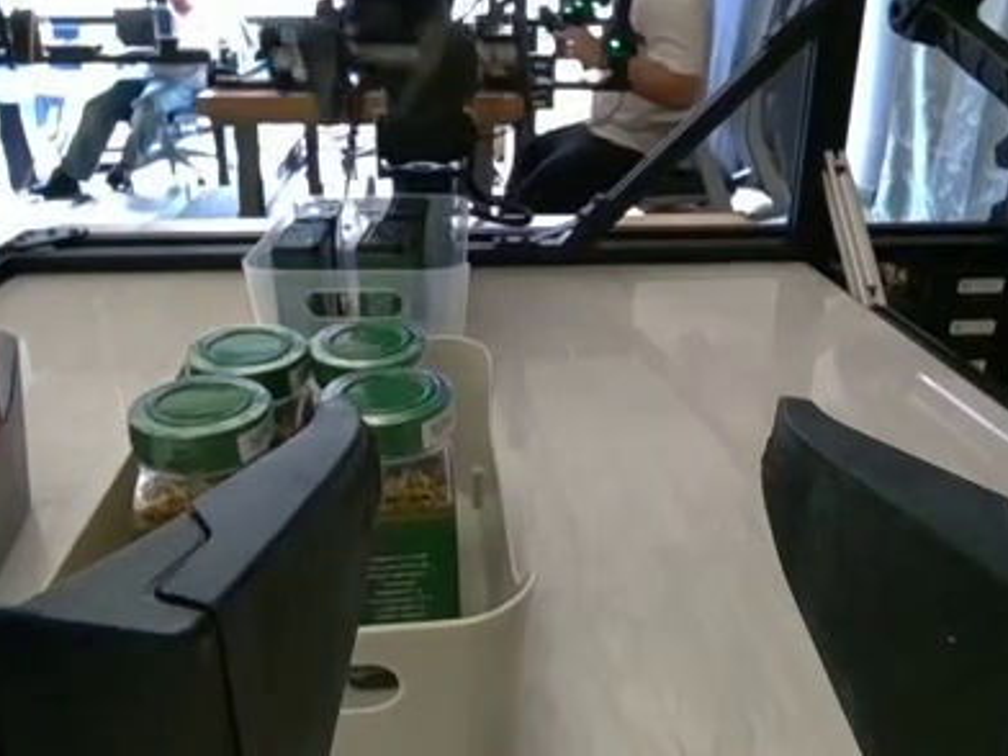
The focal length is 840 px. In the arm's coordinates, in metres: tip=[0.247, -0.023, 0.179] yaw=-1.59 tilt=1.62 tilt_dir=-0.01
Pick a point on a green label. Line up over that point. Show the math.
Green label: at (417, 551)
Where the gripper would land: below the image
Gap right in the image ≈ -0.036 m
Gap up in the image ≈ 0.151 m
Image right, in the arm's axes = (cos(yaw), sin(yaw)) = (cos(-1.59), sin(-1.59)) = (-0.019, -1.000)
Image up, in the arm's axes = (-sin(yaw), cos(yaw)) = (1.000, -0.019)
Move = gap right × image right + gap up × image up = -0.036 × (-0.019, -1.000) + 0.151 × (1.000, -0.019) = (0.152, 0.033) m
Goal = tip + move = (0.247, -0.023) + (0.152, 0.033) = (0.399, 0.010) m
Distance to move = √(0.152² + 0.033²) = 0.156 m
Lined up before moving (within 0.02 m)? 0.156 ≥ 0.02, so no
